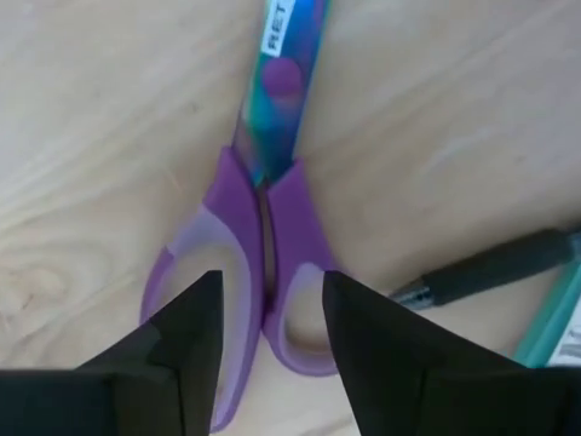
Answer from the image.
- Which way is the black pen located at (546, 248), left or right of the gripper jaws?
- right
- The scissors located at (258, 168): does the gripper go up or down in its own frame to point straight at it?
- up
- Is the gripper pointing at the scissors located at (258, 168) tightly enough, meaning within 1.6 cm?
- nope
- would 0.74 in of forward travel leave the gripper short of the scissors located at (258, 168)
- nope
